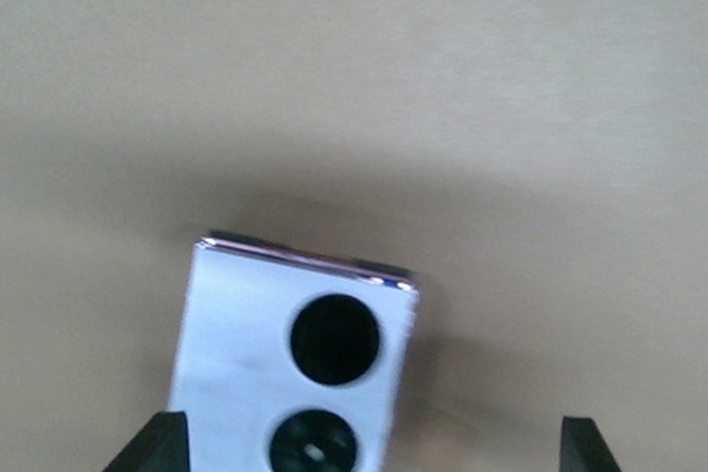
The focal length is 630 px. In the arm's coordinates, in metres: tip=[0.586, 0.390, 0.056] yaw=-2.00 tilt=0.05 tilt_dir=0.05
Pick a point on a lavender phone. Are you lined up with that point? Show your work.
Lavender phone: pixel (296, 374)
Where the gripper would land: (387, 389)
Offset right in the picture ~ -0.028 m
Offset up in the picture ~ 0.005 m
Picture right, in the arm's axes = (cos(yaw), sin(yaw)) = (cos(-2.00), sin(-2.00)) = (-0.416, -0.909)
Picture up, in the arm's axes = (-sin(yaw), cos(yaw)) = (0.909, -0.416)
Move = offset right * picture right + offset up * picture up = -0.028 * (-0.416, -0.909) + 0.005 * (0.909, -0.416) = (0.016, 0.023) m
Target = tip + move = (0.586, 0.390) + (0.016, 0.023) = (0.602, 0.413) m
Length of the move = sqrt(0.016**2 + 0.023**2) = 0.028 m
Lined up (within 0.02 m)? 0.028 >= 0.02, so no
